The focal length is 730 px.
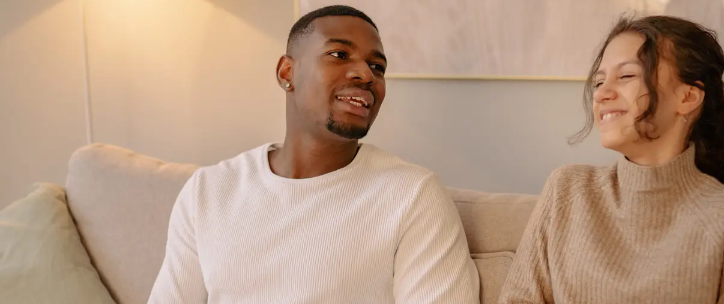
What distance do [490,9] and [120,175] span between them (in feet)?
3.51

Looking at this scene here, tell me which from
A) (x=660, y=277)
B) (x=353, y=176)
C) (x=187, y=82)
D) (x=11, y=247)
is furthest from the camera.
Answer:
(x=187, y=82)

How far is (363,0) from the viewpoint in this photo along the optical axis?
2.01m

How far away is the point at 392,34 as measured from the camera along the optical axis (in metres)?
2.00

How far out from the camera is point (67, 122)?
8.48 ft

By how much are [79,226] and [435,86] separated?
1.04 metres

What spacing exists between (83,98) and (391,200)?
1.52m

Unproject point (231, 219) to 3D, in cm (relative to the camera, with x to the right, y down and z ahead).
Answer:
(-28, 15, 158)

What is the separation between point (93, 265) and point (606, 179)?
1.33 metres

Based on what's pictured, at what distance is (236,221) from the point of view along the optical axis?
1.57 metres

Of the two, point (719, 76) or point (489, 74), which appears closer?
point (719, 76)

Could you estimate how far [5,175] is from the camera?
2.66 m

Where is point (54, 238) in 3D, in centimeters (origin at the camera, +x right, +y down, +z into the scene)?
(-80, 22, 188)

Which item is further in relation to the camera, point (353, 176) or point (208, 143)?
point (208, 143)

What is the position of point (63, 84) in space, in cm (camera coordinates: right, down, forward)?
(-105, -24, 256)

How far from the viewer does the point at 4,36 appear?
2573 millimetres

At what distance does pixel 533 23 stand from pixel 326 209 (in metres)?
0.73

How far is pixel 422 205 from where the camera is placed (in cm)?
146

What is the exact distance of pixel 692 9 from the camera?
65.6 inches

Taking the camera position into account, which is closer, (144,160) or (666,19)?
(666,19)

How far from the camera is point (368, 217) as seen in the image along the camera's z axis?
1.48 meters

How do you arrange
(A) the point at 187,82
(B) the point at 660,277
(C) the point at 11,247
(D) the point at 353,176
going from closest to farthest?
(B) the point at 660,277 → (D) the point at 353,176 → (C) the point at 11,247 → (A) the point at 187,82

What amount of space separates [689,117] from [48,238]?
5.01 ft
